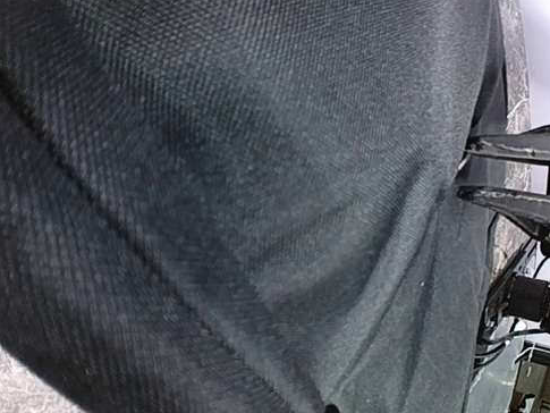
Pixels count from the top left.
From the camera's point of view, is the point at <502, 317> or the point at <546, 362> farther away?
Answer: The point at <546, 362>.
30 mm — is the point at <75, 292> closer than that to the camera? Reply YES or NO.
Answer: NO.
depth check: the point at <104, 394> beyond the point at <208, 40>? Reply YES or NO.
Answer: NO.
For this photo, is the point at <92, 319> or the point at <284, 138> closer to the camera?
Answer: The point at <92, 319>.
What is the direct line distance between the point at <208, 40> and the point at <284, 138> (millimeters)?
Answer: 41 mm.
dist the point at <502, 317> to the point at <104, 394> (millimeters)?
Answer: 572 mm.
